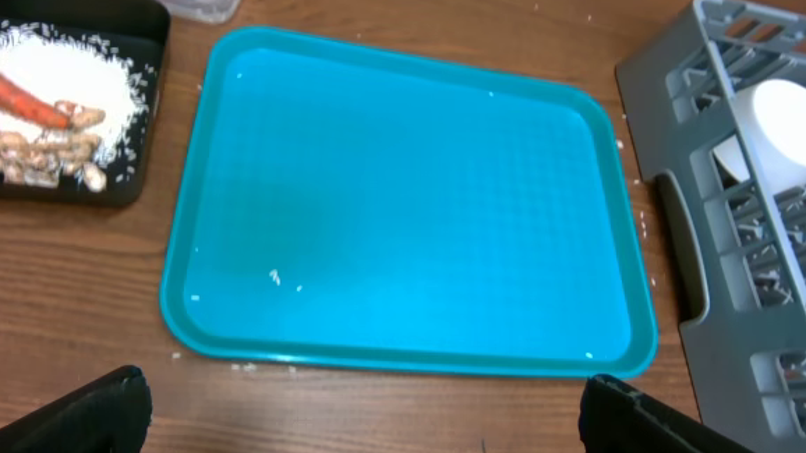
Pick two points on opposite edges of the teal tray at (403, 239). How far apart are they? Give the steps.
True size ~ 40.9 cm
Opposite edges: (182, 188), (631, 222)
Apparent size = sqrt((631 - 182)**2 + (222 - 188)**2) = 450 px
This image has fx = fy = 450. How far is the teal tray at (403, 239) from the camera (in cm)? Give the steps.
Distance from the camera = focal length * true size / apparent size = 450 * 40.9 / 450 = 40.9 cm
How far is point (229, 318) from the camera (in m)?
0.332
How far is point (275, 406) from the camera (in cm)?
31.9
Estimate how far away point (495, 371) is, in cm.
35.0
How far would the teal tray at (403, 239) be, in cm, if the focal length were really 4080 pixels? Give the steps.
Distance from the camera = focal length * true size / apparent size = 4080 * 40.9 / 450 = 370.8 cm
